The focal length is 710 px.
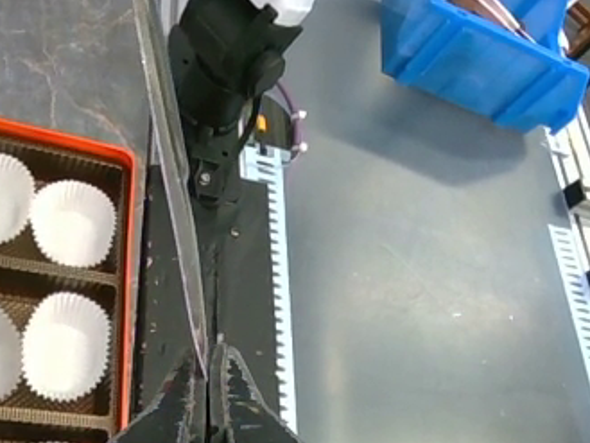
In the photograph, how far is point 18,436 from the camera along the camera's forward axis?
0.411m

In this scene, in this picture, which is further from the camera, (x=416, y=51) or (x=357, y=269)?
(x=416, y=51)

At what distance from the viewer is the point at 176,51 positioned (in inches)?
24.33

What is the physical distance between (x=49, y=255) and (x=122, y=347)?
0.089m

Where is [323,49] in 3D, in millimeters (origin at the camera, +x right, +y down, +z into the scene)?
(30, -191, 807)

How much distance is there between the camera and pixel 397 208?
72.8 cm

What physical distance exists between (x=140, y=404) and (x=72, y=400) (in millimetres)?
65

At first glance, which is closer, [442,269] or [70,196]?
[70,196]

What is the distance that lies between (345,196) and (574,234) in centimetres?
31.0

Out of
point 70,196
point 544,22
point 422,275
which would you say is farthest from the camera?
point 544,22

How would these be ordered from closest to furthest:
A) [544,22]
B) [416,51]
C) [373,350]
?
1. [373,350]
2. [416,51]
3. [544,22]

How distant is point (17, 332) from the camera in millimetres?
441

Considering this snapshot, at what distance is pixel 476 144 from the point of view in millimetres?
848

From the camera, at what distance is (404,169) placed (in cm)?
76.6

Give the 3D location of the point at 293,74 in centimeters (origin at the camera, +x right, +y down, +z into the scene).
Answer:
(-0.4, -15.4, 76.1)

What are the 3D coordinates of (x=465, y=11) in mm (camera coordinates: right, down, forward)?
(172, -214, 760)

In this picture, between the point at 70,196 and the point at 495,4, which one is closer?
the point at 70,196

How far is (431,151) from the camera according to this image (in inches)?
31.52

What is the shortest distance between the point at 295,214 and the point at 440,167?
0.705 feet

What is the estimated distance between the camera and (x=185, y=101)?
61.5cm

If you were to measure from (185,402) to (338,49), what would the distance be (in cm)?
75.0

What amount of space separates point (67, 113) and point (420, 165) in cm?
37.7

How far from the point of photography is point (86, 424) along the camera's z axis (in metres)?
0.421
